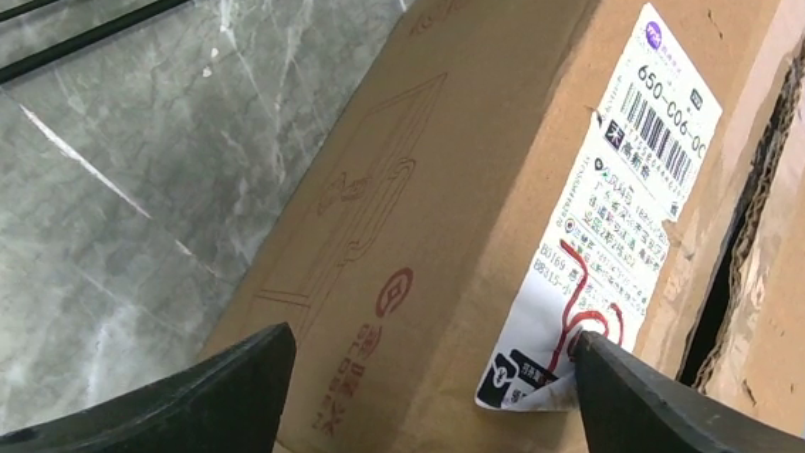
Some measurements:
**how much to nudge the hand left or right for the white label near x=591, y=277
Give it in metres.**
0.043 metres right

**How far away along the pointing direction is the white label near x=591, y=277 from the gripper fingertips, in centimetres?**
1.2 centimetres

